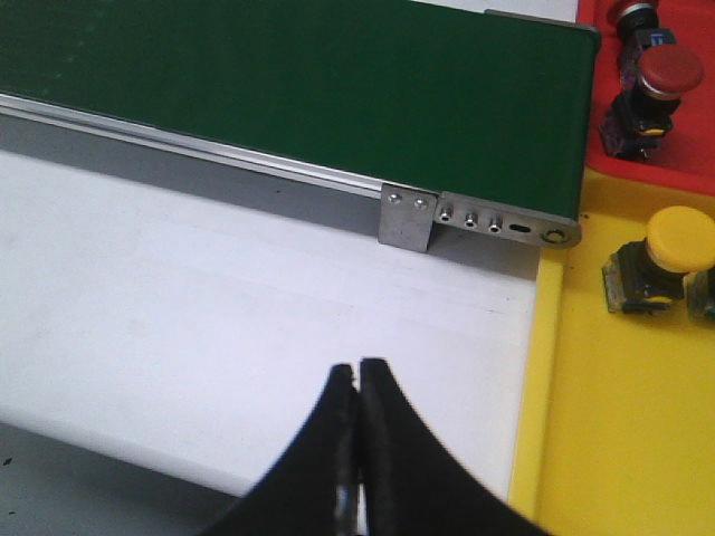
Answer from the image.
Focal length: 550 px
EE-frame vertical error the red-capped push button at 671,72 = 57 millimetres up.
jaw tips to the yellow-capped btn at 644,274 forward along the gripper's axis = 194 millimetres.
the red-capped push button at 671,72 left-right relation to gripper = Right.
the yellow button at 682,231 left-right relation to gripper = Right.
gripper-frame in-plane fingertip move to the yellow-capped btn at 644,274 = 160 millimetres right / 50 millimetres down.
